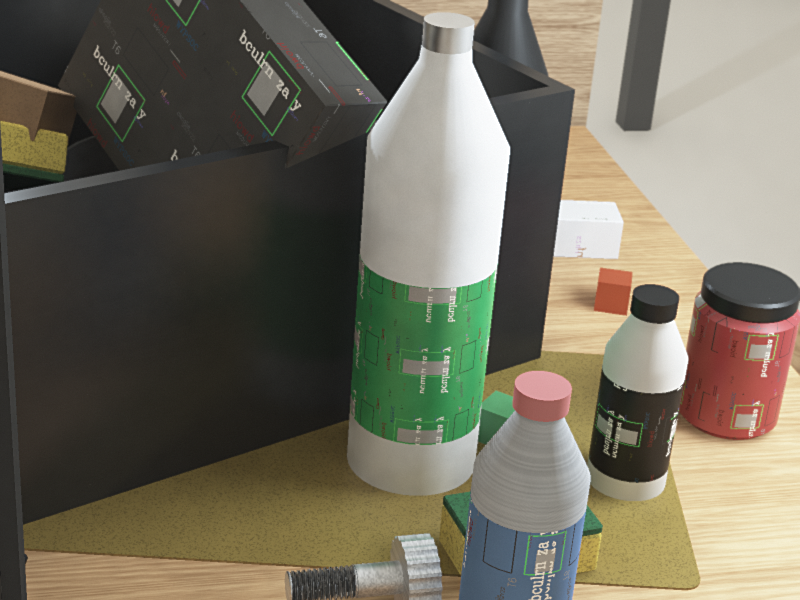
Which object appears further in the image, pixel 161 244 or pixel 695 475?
pixel 695 475

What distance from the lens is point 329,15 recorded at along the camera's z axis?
129.6 centimetres

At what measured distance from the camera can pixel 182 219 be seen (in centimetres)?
92.9

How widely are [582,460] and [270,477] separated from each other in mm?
272

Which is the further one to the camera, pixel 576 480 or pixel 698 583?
pixel 698 583

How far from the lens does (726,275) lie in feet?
3.565

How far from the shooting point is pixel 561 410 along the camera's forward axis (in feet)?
2.615

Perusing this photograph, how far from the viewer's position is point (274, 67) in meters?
0.954

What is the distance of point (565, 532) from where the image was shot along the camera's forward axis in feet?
2.677

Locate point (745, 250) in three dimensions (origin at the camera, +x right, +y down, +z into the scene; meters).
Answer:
(0.637, -0.091, 2.822)

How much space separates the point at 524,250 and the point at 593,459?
0.176m

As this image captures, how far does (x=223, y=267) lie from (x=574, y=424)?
29.7cm

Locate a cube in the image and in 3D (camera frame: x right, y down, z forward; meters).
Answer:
(613, 291), at (0.175, -0.007, 1.254)

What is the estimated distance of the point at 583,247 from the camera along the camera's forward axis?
134.7 cm

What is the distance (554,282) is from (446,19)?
440mm

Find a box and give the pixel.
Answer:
(215,80)

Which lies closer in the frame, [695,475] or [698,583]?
[698,583]

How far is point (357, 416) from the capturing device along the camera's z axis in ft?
3.317

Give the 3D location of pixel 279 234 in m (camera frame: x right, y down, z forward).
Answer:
(-0.077, -0.042, 0.979)
